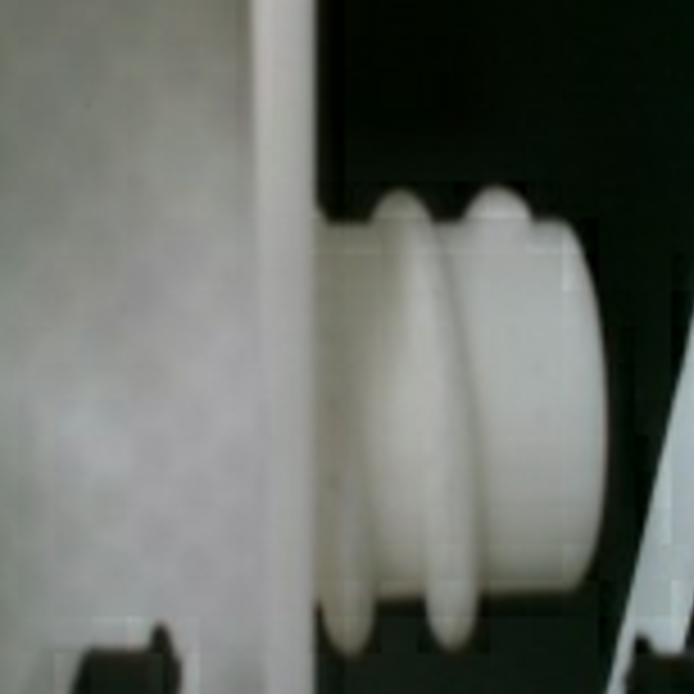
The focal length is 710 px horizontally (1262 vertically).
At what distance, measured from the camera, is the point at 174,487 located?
100 mm

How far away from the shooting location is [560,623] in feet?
0.373

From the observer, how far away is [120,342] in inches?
3.74

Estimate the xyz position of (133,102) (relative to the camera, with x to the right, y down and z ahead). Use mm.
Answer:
(-26, -17, 88)

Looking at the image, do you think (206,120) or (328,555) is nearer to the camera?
(328,555)

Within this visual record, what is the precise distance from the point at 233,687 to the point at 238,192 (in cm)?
4.3

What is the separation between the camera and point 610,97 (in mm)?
95

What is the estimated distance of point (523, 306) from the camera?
64mm

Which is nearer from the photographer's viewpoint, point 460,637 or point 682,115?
point 460,637

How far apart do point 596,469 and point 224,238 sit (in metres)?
0.050

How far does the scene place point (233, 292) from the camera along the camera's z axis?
0.311 feet

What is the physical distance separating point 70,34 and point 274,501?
51 millimetres

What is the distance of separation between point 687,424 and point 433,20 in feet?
0.173

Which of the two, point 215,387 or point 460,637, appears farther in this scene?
point 215,387

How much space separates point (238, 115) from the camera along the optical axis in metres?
0.090

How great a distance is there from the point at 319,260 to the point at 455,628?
2.3cm

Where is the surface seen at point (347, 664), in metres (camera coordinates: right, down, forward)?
(0.000, 0.028, 0.112)

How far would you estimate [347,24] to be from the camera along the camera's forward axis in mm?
90

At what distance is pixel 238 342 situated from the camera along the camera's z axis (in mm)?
96

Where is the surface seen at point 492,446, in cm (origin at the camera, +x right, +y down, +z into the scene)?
(1.3, 0.5, 6.2)

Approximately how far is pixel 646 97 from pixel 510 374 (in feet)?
0.153
